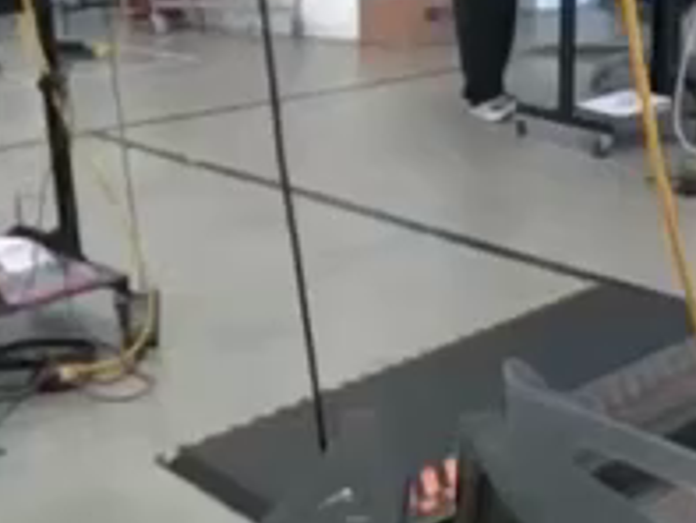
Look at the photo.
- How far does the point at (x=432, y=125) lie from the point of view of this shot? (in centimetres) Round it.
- 505 centimetres
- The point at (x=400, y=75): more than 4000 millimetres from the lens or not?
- yes
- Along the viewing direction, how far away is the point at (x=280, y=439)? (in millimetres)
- 2373 millimetres
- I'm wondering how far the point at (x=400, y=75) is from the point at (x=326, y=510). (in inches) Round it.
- 225 inches
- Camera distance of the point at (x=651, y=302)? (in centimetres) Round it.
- 303 centimetres
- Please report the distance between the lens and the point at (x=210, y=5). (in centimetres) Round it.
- 559 centimetres
